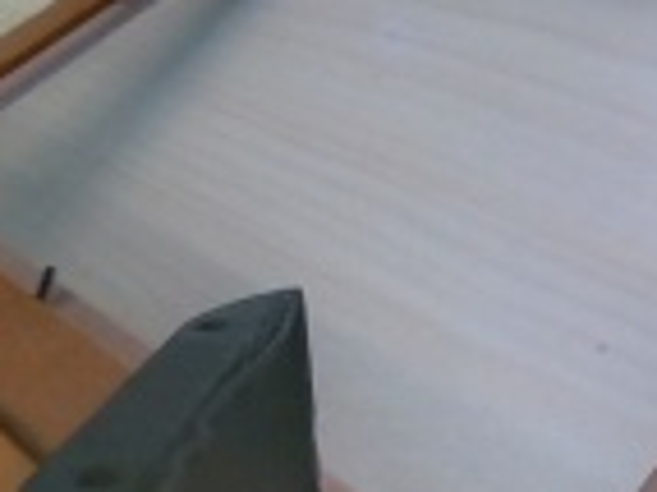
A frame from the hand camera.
Operator: Camera distance of pixel (x=204, y=112)? [inches] Round it. Say it as you would aloud.
Robot: Twelve inches.
Operator: How far back from the lens is pixel (x=627, y=144)? [inches] Round it. Say it as you would aloud.
Robot: Eight inches.
Operator: What's the depth of pixel (x=98, y=319) in this frame? [inches] Round it. Say it as you would aloud.
Robot: Ten inches.
